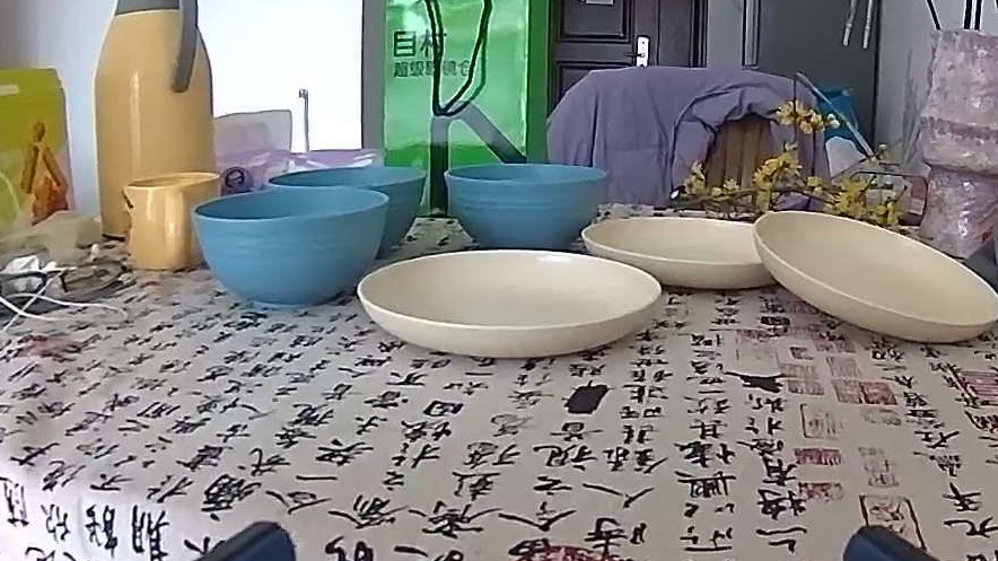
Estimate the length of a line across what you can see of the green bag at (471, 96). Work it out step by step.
True span ≈ 18.3 cm
Edge pixels: (383, 96), (546, 96)
Apparent span = 546 - 383 = 163 px
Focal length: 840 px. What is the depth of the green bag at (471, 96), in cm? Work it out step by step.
Depth = focal length · true span / apparent span = 840 · 18.3 / 163 = 94.3 cm
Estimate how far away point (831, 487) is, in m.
0.337
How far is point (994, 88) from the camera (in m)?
0.735
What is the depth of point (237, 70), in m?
3.048
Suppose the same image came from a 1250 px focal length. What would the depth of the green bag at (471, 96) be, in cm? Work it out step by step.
Depth = focal length · true span / apparent span = 1250 · 18.3 / 163 = 140.3 cm
